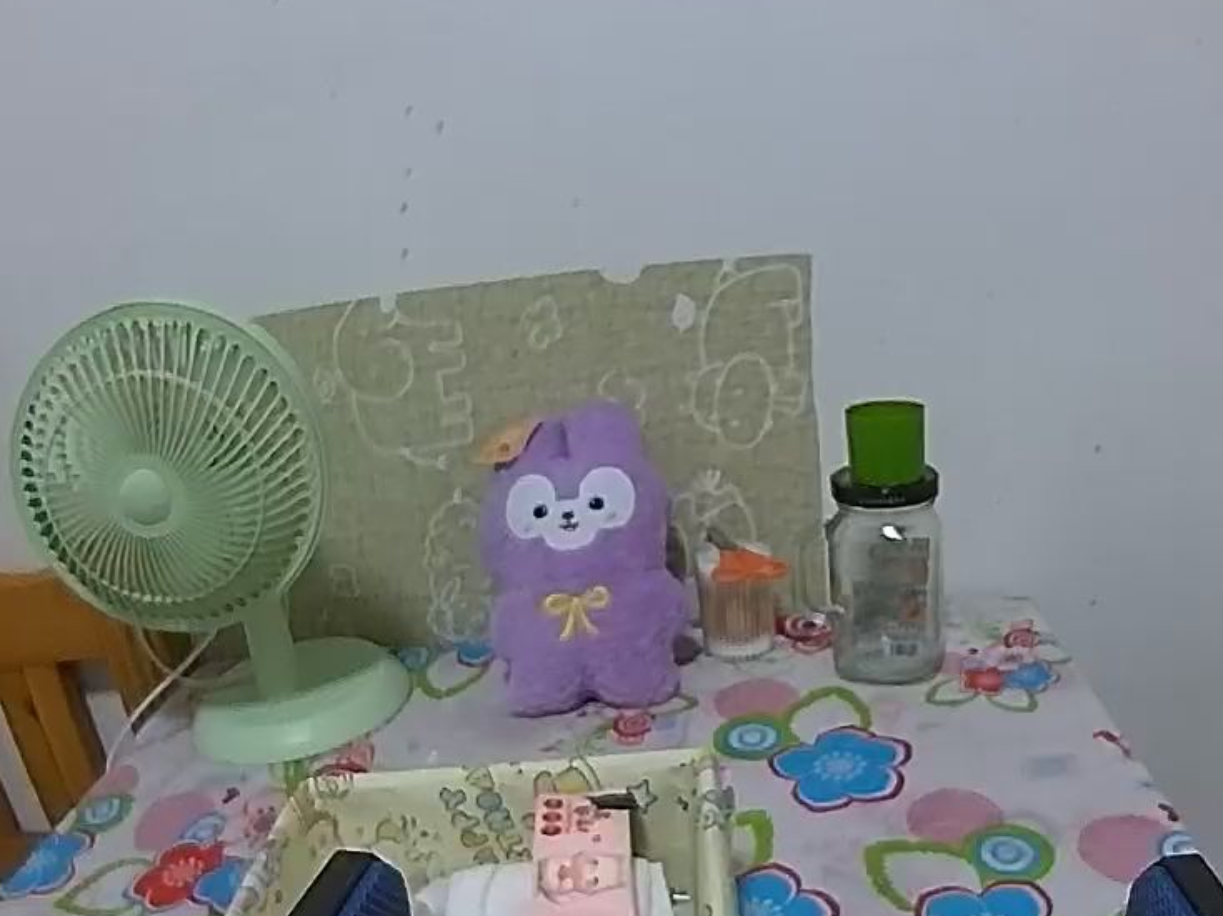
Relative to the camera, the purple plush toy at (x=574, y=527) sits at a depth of 692 millimetres.
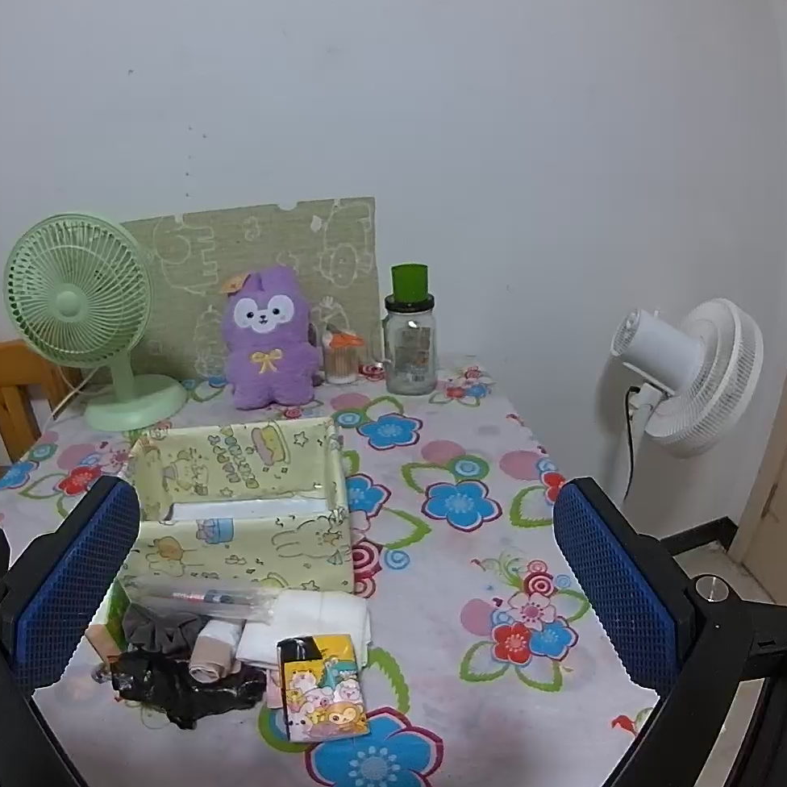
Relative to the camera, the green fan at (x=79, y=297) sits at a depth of 563 millimetres.
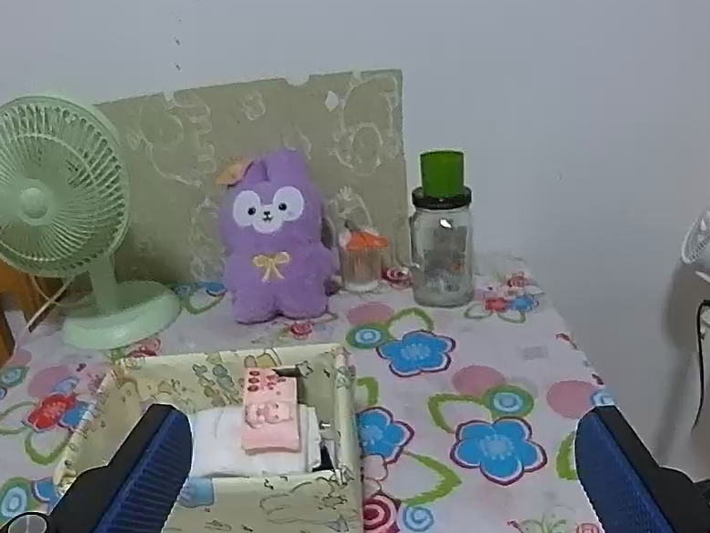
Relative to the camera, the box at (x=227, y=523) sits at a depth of 310 millimetres.
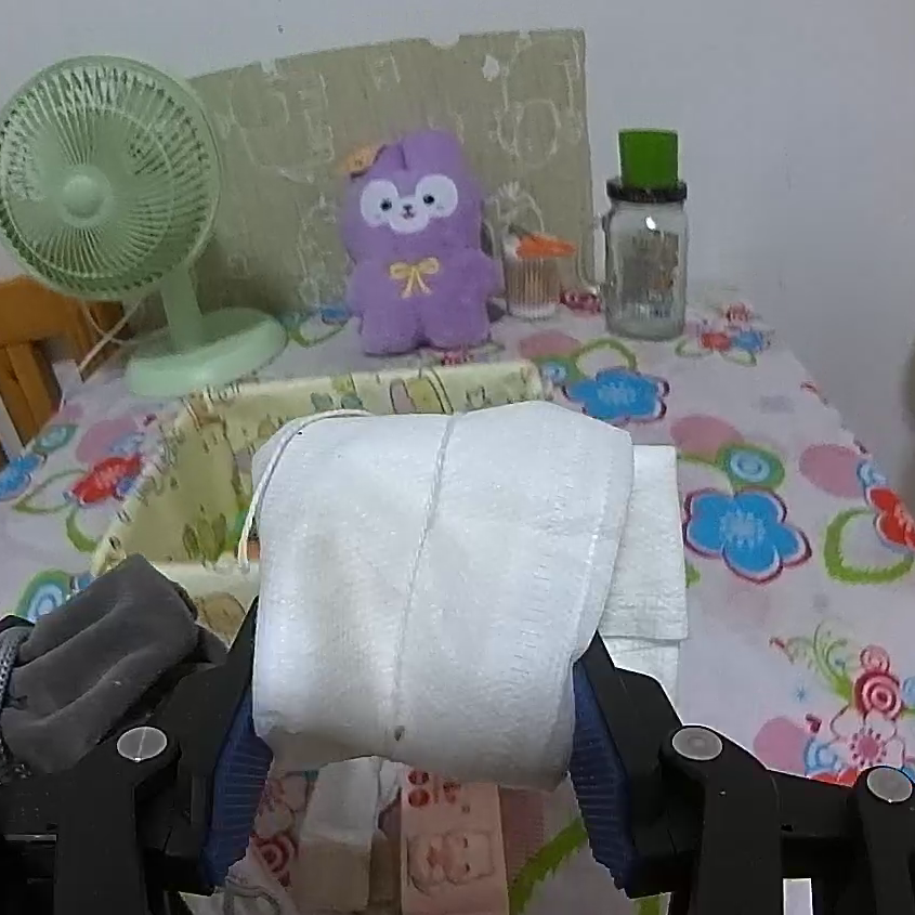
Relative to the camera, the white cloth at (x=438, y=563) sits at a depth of 102 millimetres.
